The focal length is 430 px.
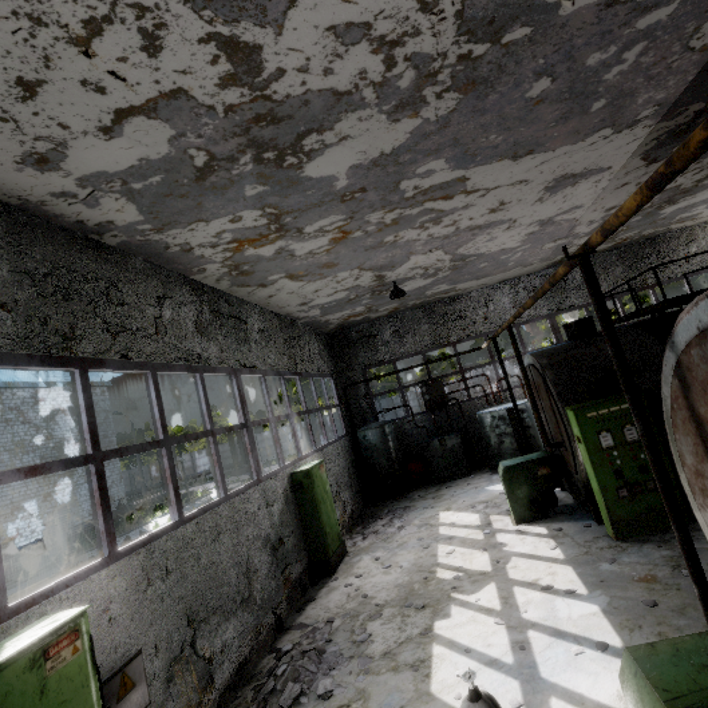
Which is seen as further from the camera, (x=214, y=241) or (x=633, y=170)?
(x=633, y=170)

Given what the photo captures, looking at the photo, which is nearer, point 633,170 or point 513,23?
point 513,23

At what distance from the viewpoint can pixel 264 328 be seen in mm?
11680

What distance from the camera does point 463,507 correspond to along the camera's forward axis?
1241cm

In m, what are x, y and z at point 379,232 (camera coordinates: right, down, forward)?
(0.54, -2.54, 8.72)

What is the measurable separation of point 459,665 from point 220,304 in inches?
306

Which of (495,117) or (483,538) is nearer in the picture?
(495,117)

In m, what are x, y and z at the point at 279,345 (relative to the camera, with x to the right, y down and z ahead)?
(-2.10, -0.26, 12.39)

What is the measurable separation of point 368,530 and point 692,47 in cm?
1258

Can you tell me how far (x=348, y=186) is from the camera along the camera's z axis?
660 cm

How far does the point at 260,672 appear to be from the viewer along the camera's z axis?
714 centimetres

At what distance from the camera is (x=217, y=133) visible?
476cm

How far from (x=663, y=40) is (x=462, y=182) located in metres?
3.26

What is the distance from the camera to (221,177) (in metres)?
5.60

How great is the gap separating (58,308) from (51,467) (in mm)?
1896

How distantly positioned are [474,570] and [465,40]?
336 inches

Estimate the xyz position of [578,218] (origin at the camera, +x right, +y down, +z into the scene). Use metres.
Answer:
(6.21, -3.74, 11.21)

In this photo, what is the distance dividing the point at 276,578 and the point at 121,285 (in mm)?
6144

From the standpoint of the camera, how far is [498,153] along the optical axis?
6646mm

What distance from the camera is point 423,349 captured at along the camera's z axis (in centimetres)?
1765

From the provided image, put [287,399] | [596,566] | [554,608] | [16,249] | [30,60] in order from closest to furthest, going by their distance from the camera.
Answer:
[30,60]
[16,249]
[554,608]
[596,566]
[287,399]

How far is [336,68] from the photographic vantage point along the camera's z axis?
421cm

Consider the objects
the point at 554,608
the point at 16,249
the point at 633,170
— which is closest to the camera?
the point at 16,249
